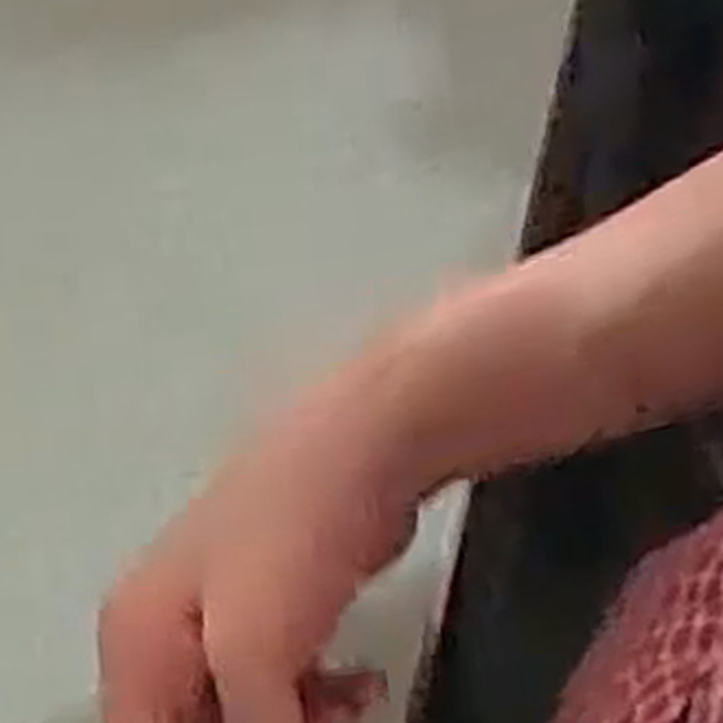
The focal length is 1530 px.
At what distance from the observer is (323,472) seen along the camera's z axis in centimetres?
41.8

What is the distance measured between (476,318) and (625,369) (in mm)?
47

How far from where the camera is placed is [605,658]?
0.57 m

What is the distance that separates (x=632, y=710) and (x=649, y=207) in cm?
14.9

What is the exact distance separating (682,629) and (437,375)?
10.0 centimetres

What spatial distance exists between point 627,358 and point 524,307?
34mm

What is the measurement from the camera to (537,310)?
1.431ft

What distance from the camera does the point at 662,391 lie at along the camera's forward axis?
17.63 inches

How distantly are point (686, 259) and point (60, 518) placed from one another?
0.28 metres

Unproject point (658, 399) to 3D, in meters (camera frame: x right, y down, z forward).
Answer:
(0.087, 0.011, 0.449)

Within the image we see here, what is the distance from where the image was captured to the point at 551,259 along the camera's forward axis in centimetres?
45.0

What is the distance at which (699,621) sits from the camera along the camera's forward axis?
1.406ft

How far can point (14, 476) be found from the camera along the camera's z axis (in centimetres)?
60.0

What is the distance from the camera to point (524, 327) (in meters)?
0.43

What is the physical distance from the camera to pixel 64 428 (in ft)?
1.99

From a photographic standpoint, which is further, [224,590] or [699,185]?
[699,185]

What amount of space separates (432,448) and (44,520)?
220 millimetres

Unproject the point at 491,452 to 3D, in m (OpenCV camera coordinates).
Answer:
(0.038, 0.026, 0.442)

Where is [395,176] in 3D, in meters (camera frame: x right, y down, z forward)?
(0.016, -0.089, 0.735)
